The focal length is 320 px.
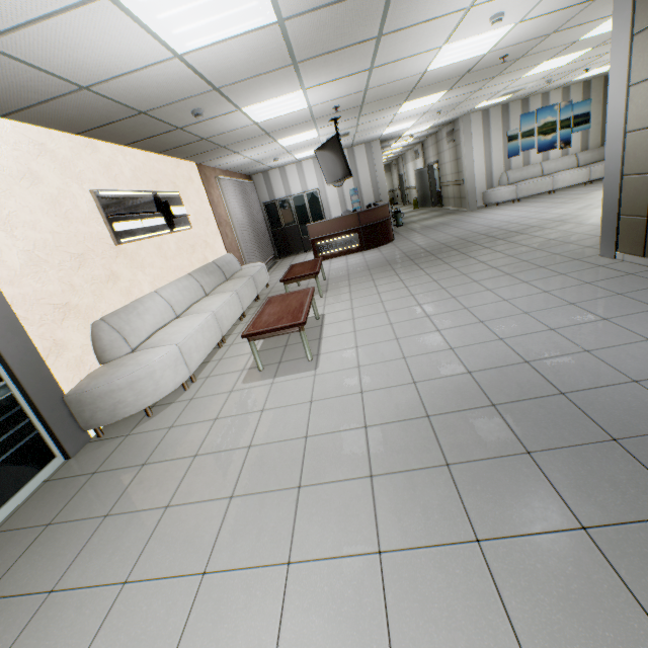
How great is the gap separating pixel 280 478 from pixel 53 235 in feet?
12.0

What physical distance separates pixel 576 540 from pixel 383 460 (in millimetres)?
1075

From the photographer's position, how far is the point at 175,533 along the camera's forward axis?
2.13 metres

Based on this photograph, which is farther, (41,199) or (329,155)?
(329,155)

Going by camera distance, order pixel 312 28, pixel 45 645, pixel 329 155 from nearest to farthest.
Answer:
pixel 45 645
pixel 312 28
pixel 329 155

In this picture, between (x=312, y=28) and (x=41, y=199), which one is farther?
(x=41, y=199)

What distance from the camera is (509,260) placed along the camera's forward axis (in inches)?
225

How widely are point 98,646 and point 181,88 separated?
4784 millimetres

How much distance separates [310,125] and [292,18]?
4352 mm

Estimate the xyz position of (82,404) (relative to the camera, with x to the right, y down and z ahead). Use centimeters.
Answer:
(-246, 82, 330)

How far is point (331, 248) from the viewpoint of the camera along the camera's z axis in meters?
10.1

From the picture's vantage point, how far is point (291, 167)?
12398 mm

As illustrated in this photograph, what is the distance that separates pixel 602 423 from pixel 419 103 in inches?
321

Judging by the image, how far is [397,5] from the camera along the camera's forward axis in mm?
3137

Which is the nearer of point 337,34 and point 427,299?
point 337,34

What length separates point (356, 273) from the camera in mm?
7605

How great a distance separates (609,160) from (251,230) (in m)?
8.92

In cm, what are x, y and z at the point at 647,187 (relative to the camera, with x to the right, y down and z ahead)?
(390, -164, 390)

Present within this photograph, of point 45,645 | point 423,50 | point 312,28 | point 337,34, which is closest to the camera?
point 45,645

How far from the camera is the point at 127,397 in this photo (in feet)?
11.2

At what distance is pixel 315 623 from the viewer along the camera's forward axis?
58.5 inches

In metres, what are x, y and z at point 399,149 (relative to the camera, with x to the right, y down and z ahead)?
(4.12, -9.54, 17.70)

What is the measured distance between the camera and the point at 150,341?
13.7ft
